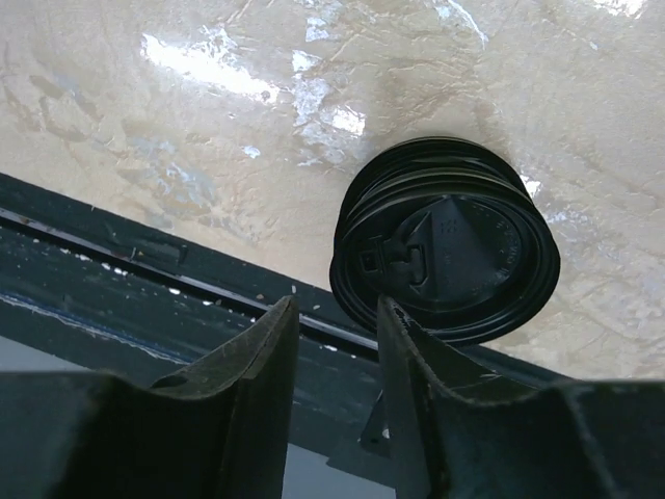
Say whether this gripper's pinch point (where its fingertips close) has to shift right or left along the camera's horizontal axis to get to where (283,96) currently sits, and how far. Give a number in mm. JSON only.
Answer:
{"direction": "left", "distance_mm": 27}

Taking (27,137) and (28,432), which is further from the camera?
(27,137)

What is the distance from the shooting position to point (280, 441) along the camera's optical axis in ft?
0.315

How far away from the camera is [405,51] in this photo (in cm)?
18.4

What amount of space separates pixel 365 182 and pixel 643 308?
6.87 inches

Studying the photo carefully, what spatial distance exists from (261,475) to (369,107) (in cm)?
17.0

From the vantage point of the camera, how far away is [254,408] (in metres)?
0.069

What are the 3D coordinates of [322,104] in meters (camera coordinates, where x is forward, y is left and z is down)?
(0.202, 0.009, -0.075)

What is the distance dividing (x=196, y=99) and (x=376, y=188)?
11.7 centimetres

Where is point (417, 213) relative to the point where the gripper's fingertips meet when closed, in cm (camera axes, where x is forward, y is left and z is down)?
(1.2, -3.2, -3.5)

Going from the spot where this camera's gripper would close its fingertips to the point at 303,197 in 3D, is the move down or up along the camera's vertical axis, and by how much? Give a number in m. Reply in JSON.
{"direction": "up", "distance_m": 0.051}

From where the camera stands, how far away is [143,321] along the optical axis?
297 millimetres

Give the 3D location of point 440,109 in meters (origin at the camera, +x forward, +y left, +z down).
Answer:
(0.194, -0.047, -0.069)

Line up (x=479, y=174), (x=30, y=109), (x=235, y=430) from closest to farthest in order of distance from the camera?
1. (x=235, y=430)
2. (x=479, y=174)
3. (x=30, y=109)

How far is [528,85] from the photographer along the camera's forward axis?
182 millimetres

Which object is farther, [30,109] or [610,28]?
[30,109]

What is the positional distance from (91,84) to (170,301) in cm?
14.2

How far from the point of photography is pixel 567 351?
0.250m

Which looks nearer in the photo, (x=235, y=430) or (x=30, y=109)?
(x=235, y=430)

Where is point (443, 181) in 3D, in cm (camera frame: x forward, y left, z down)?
(14.9, -3.7, -2.7)

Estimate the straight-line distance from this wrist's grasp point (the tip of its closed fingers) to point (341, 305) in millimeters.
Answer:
44

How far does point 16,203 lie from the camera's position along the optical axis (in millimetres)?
273

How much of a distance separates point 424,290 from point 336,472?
0.750 ft

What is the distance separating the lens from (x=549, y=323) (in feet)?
0.794

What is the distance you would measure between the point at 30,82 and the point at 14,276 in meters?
0.151

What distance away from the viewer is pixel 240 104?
0.210m

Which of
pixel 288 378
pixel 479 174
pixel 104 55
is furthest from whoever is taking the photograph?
pixel 104 55
